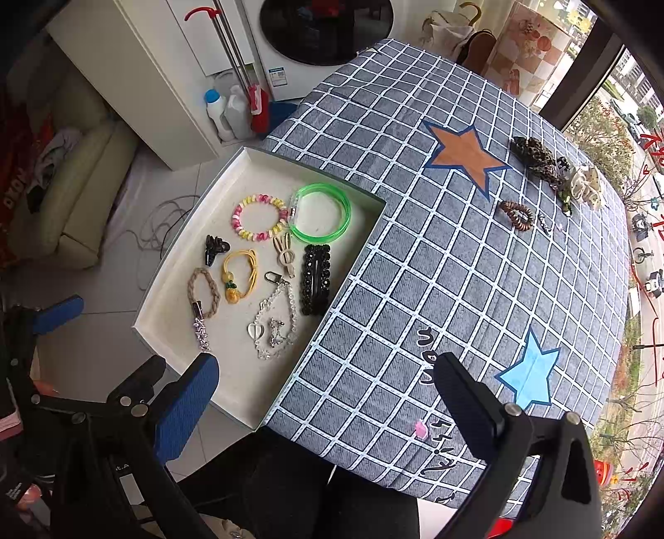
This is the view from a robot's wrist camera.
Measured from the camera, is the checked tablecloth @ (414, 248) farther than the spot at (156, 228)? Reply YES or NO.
NO
